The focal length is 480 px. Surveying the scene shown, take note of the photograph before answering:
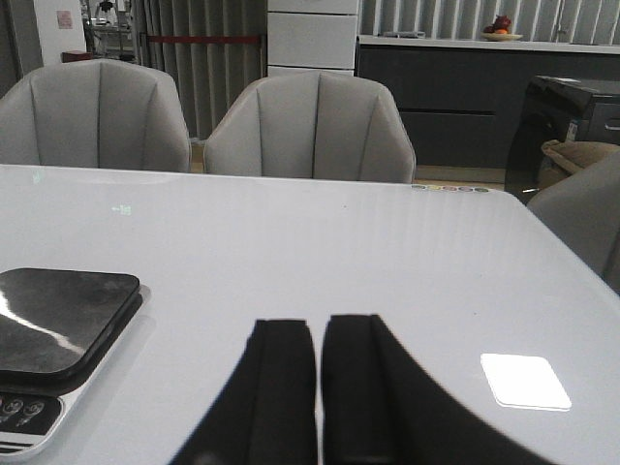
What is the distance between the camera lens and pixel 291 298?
19.77 inches

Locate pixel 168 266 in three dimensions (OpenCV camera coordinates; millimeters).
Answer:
(-162, 53, 558)

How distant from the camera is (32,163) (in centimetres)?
113.2

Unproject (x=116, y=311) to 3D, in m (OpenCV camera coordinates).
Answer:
(-0.160, 0.076, 0.403)

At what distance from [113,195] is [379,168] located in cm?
56.6

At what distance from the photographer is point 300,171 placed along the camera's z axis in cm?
117.3

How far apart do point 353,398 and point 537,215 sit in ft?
2.510

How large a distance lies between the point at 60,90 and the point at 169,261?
0.793 m

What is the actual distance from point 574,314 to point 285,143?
0.791 metres

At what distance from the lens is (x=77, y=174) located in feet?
2.854

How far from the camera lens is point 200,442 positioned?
0.243 feet

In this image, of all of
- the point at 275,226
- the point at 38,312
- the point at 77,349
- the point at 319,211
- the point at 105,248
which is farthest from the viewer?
the point at 319,211

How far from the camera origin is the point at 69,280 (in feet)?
1.464

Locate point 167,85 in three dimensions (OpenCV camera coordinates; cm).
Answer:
(-33.6, -32.5, 114.9)

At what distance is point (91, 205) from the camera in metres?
0.730

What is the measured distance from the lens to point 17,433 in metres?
0.300

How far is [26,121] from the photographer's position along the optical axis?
1.115 metres

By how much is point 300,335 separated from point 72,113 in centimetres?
121.9

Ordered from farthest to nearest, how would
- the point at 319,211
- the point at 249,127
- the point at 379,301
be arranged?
the point at 249,127
the point at 319,211
the point at 379,301

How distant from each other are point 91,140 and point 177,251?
727 millimetres

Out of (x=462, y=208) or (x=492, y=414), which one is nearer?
(x=492, y=414)

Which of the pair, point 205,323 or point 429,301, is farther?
point 429,301
